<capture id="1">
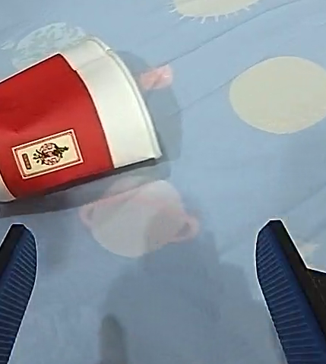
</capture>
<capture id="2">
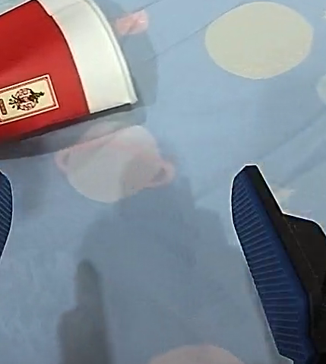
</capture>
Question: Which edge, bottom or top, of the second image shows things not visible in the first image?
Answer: bottom

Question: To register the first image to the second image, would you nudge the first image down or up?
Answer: up

